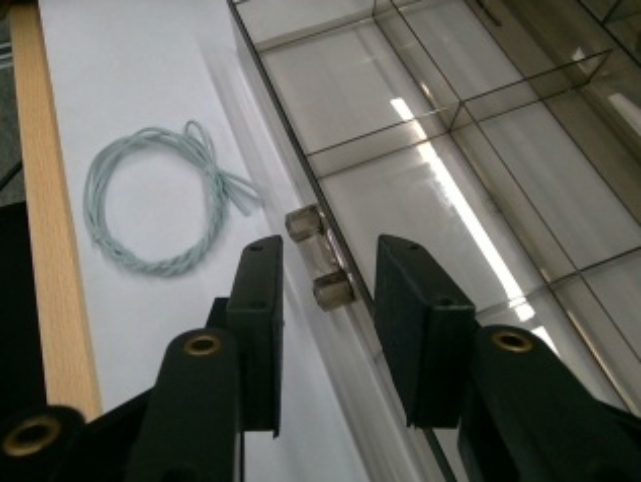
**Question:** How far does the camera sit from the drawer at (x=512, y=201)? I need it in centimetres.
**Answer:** It's roughly 17.2 centimetres from the lens.

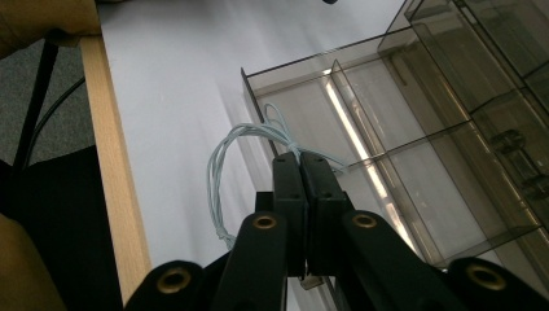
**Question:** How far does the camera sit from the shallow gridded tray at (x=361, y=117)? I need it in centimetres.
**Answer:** It's roughly 20.0 centimetres from the lens.

